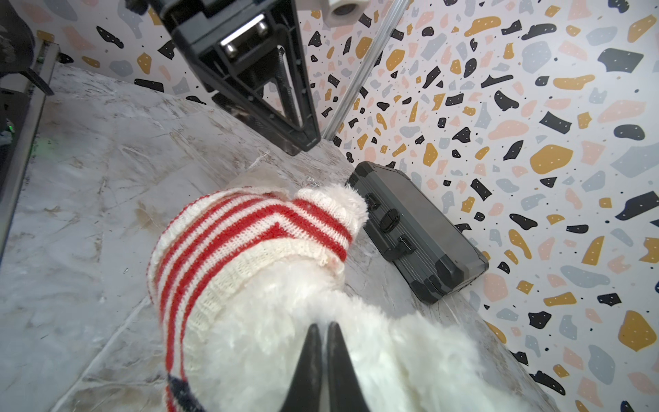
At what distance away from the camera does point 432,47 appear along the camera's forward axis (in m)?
0.67

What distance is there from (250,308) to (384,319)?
6.0cm

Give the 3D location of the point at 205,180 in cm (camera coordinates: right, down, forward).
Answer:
(-19.8, -3.5, 38.7)

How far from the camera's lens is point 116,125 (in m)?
0.37

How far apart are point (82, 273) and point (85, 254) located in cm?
1.9

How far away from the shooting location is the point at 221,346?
0.331 feet

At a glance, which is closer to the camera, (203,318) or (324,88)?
(203,318)

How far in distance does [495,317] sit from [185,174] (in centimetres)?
72.3

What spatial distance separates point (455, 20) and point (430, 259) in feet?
2.02

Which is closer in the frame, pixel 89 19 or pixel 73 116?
pixel 73 116

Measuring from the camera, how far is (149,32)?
19.47 inches

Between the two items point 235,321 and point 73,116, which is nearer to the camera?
point 235,321

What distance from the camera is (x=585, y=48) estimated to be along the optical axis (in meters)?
0.47

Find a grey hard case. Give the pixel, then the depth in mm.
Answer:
[417, 232], 462 mm

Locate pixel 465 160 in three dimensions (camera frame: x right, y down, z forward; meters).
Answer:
(0.371, -0.104, 0.609)

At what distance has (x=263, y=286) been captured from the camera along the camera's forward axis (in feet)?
0.35

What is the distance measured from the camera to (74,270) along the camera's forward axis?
0.706 feet

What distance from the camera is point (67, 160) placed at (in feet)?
0.94
